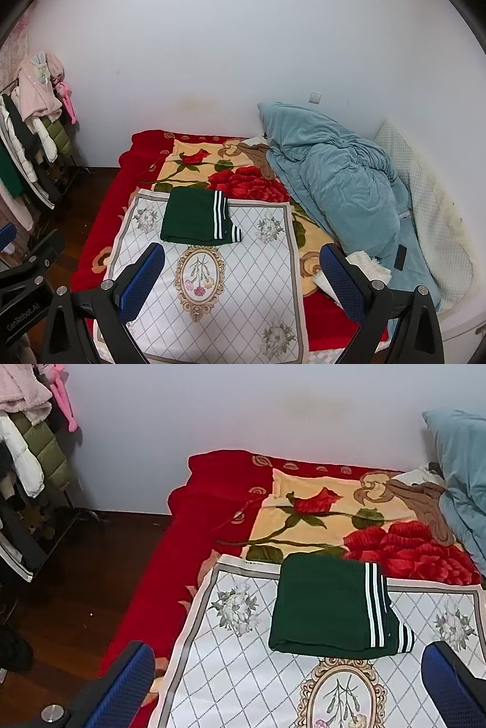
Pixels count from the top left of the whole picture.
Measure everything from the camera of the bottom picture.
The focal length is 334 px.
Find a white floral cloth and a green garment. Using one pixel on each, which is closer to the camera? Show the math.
White floral cloth: pixel (327, 726), depth ≈ 66.1 cm
Green garment: pixel (333, 612), depth ≈ 82.9 cm
Comparison: 66.1 < 82.9
Closer to the camera: white floral cloth
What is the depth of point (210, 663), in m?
0.771
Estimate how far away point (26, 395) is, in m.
0.933
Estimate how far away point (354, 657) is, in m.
0.775
